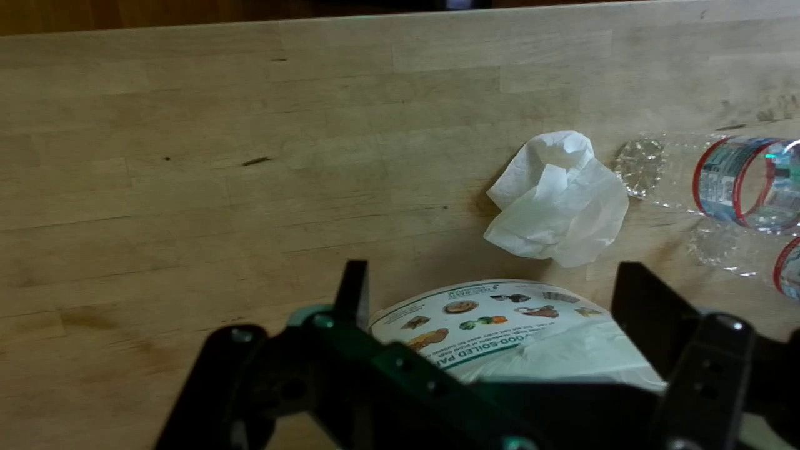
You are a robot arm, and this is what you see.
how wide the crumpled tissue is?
Roughly 4.4 in.
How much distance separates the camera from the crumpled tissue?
Roughly 15.0 in.
